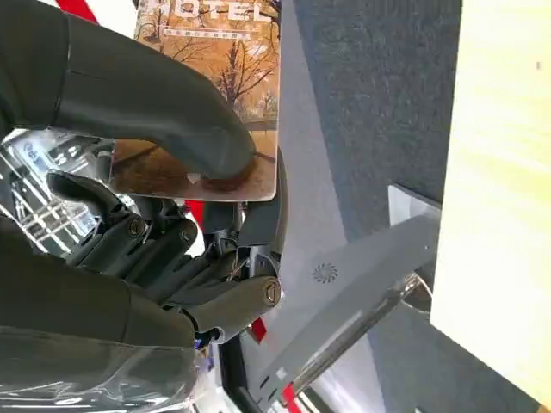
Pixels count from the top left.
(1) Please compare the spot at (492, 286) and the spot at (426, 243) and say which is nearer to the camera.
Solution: The spot at (492, 286) is closer to the camera.
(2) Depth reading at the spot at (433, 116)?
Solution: 4.3 ft from the camera.
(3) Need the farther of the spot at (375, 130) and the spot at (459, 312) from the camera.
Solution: My answer is the spot at (375, 130).
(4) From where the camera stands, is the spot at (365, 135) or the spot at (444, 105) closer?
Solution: The spot at (444, 105) is nearer the lens.
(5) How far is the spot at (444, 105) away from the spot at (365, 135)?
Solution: Close to 1.4 ft.
